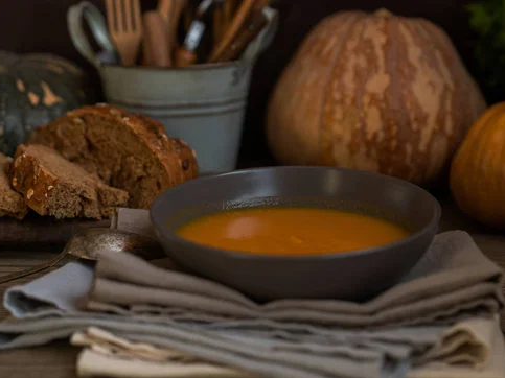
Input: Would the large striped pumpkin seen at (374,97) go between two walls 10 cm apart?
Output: No.
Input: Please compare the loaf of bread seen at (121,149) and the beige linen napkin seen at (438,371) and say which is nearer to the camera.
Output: Going with the beige linen napkin.
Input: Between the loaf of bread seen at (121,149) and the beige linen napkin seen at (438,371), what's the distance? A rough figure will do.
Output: That's roughly 37 cm.
